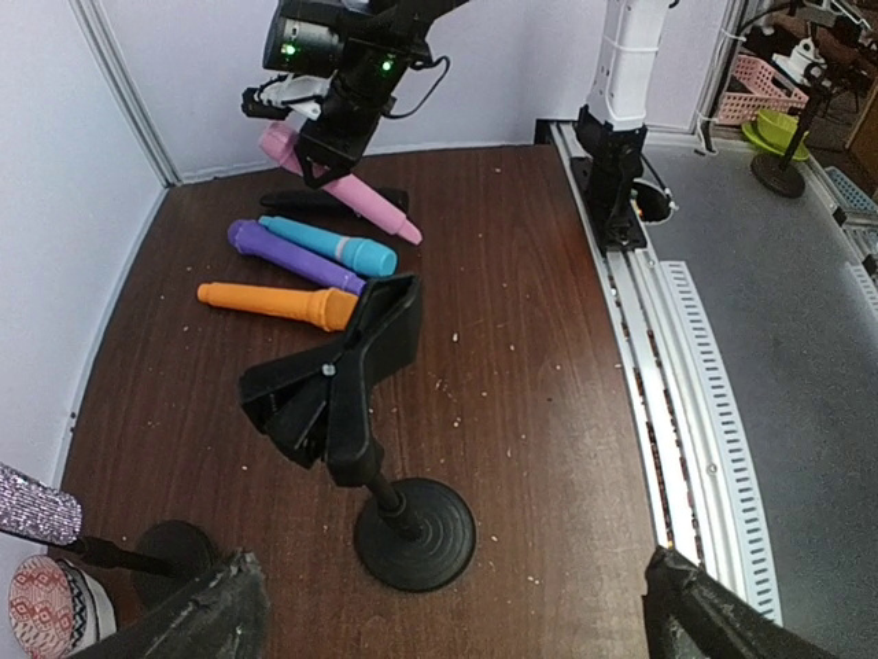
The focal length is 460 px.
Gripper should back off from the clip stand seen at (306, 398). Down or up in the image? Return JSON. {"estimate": "down"}
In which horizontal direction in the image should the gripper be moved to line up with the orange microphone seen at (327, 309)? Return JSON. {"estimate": "left"}
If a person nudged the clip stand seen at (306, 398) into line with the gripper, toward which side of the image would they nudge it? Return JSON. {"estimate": "right"}
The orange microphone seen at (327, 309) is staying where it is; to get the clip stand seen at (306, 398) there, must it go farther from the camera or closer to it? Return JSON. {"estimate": "farther"}
